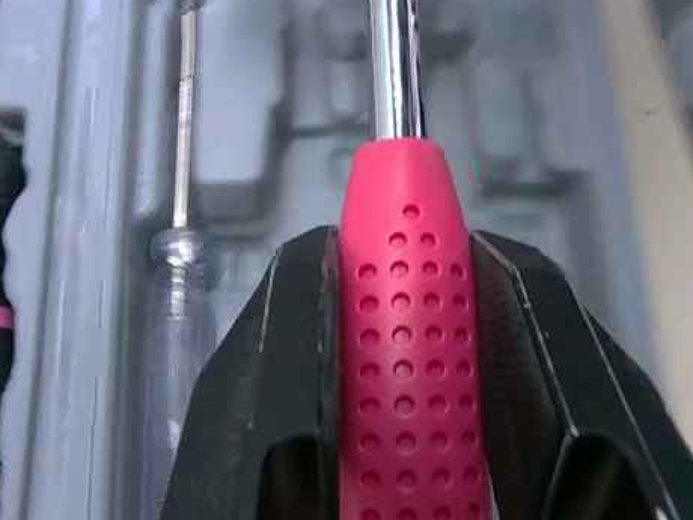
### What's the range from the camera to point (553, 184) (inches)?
roughly 5.6 in

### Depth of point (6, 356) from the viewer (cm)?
roughly 11.8 cm

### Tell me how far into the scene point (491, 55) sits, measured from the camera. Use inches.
roughly 5.9 in

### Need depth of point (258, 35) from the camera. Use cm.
roughly 13.9 cm

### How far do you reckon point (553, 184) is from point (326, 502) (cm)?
roughly 10.6 cm

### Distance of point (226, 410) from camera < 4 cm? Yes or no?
no

